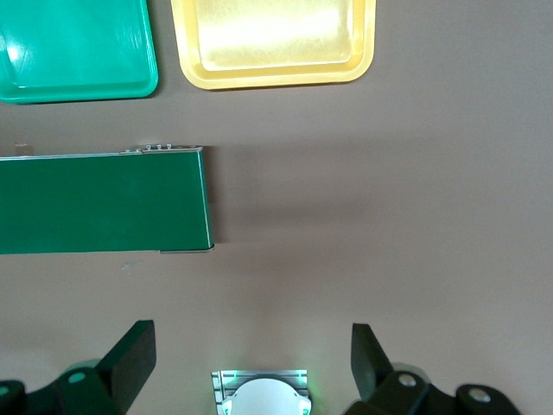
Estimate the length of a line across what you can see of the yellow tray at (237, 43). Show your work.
Real size: about 26.5 cm
Edge pixels: (178, 44), (373, 44)
Apparent size = 373 - 178 = 195 px
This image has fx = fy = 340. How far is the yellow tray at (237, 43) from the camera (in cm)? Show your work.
Depth = focal length * real size / apparent size = 340 * 26.5 / 195 = 46.2 cm
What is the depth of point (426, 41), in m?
0.464
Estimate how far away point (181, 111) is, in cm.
50.8
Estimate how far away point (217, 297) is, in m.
0.626
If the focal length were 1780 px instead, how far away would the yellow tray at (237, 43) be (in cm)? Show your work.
Depth = focal length * real size / apparent size = 1780 * 26.5 / 195 = 241.9 cm
